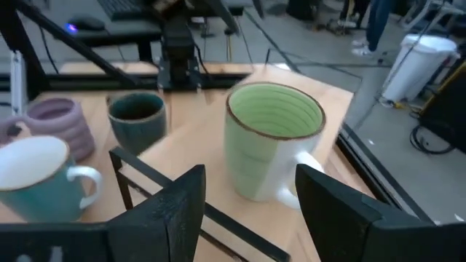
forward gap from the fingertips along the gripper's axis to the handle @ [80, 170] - 18.5 cm
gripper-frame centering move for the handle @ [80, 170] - 21.6 cm left, 10.5 cm down
